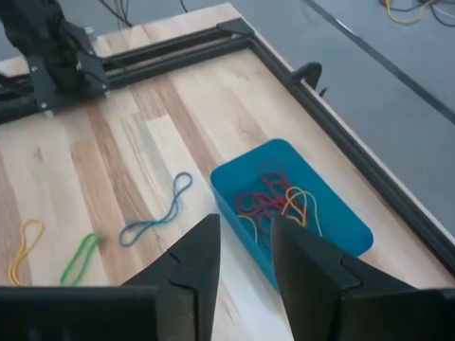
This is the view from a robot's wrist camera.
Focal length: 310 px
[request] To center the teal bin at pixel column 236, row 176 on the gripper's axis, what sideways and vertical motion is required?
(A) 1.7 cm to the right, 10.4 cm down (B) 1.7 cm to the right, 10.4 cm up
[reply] A
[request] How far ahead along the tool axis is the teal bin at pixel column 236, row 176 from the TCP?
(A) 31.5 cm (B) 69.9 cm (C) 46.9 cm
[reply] A
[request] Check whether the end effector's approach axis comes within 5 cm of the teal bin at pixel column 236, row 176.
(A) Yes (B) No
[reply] B
